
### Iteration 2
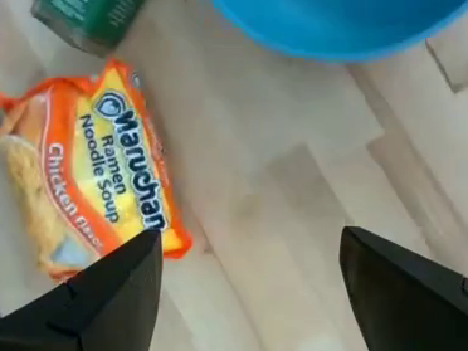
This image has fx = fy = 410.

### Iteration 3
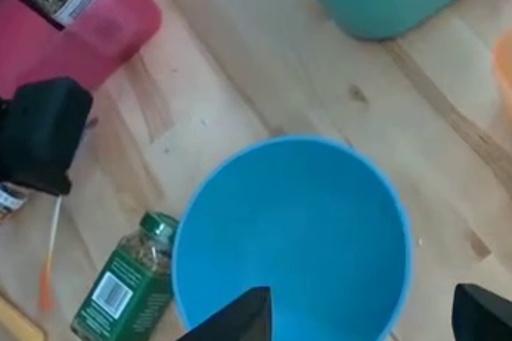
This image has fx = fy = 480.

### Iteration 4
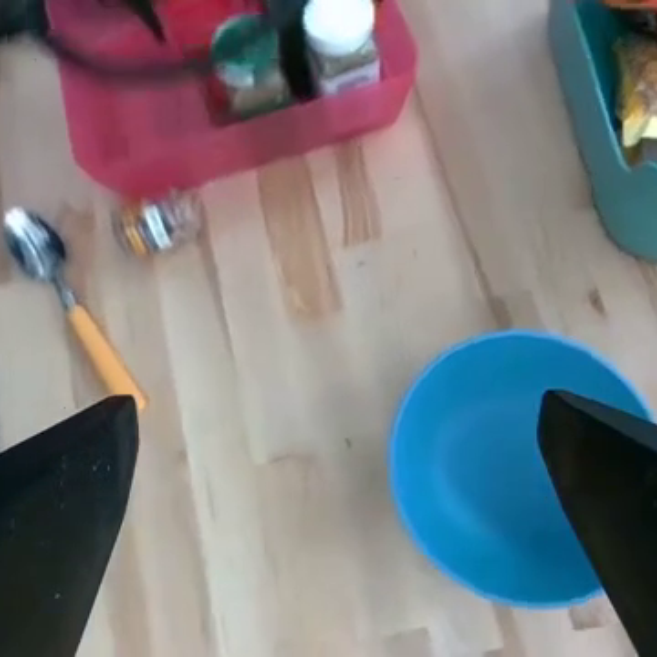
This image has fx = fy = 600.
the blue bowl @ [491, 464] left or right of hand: Right.
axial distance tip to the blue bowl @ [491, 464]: 9 inches.
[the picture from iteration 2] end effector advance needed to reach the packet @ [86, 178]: 6 inches.
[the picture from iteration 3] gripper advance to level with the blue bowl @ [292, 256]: 9 inches.
